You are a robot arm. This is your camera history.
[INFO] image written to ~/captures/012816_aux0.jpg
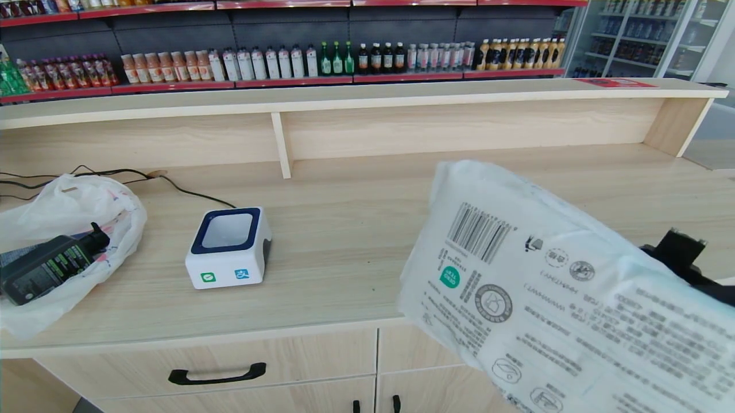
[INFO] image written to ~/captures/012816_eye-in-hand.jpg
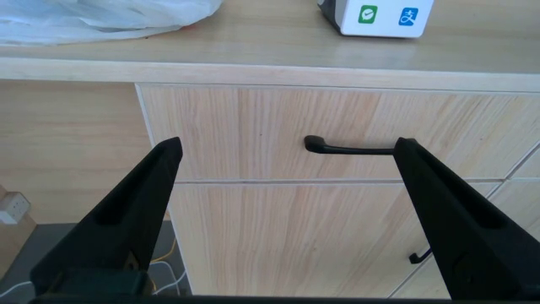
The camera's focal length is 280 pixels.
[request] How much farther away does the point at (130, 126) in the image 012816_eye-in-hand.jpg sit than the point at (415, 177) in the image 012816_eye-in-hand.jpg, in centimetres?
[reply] 74.0
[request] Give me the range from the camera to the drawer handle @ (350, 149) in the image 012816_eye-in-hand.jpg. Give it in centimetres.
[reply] 28.8
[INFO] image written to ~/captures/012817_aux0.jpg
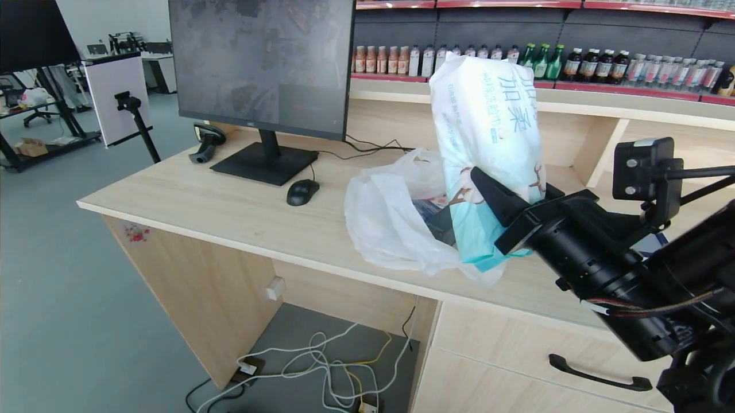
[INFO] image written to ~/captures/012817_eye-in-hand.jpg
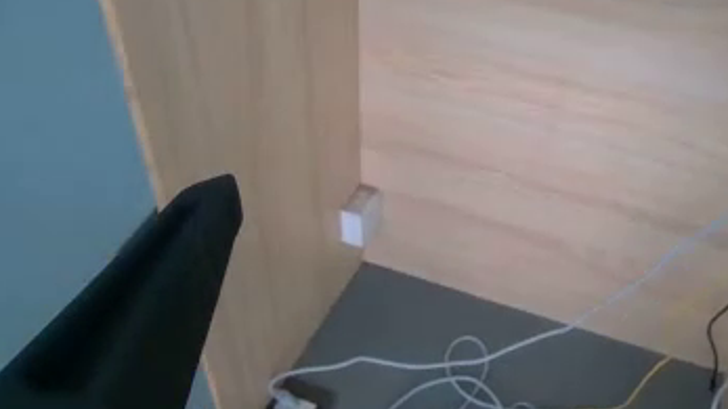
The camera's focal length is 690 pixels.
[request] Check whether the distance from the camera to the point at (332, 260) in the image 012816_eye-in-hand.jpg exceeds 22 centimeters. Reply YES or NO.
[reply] YES
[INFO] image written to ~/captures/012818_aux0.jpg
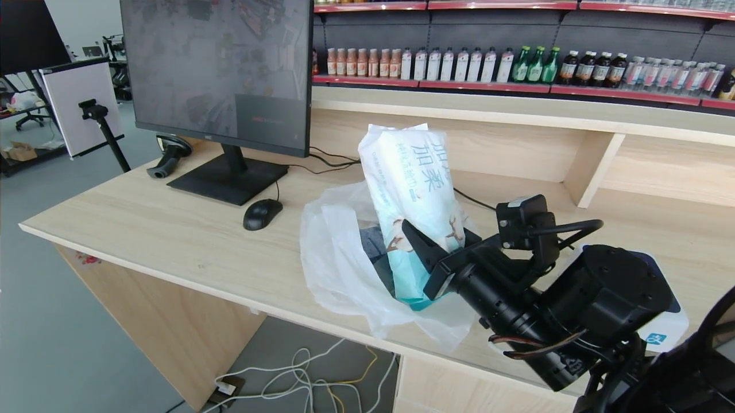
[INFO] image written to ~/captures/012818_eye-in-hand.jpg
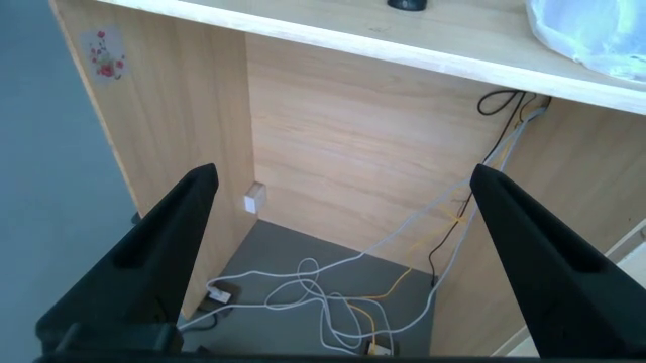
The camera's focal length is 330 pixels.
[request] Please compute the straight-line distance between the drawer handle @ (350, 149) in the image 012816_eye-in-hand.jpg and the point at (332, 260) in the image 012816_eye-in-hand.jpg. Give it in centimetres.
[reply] 27.9
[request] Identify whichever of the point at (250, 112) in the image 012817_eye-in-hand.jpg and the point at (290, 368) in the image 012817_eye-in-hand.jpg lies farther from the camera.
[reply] point at (290, 368) in the image 012817_eye-in-hand.jpg
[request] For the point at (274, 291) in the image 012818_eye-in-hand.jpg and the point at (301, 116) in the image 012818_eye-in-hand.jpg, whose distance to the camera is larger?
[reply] point at (274, 291) in the image 012818_eye-in-hand.jpg
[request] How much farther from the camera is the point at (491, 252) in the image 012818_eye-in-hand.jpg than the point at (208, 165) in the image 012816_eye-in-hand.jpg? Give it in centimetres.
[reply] 47.7
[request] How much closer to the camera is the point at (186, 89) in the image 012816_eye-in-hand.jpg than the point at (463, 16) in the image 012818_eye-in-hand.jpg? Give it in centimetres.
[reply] 16.9
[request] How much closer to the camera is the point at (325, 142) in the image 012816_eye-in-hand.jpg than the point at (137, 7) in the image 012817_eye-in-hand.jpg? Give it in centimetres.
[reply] 36.1
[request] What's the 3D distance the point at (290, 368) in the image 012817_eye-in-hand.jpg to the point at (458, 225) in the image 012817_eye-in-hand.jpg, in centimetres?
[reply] 39.4
